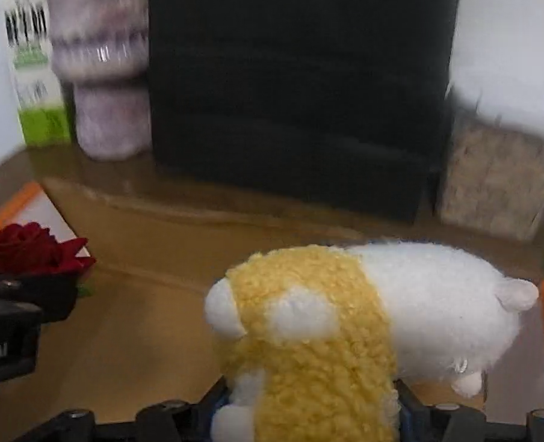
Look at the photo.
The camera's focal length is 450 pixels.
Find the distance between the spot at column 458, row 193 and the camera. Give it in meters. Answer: 0.354
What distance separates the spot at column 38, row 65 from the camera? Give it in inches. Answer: 17.7
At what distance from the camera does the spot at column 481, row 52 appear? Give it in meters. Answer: 0.377
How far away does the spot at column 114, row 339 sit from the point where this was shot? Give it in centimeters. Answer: 26.7
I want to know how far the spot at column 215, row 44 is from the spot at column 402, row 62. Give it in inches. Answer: 6.0
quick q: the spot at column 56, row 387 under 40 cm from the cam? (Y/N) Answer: Y
